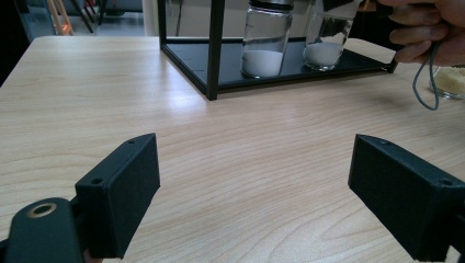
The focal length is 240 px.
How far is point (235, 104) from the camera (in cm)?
27.8
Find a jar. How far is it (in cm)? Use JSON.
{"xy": [269, 22], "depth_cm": 28.3}
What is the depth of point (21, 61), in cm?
30.7
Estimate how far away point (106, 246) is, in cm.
6.7
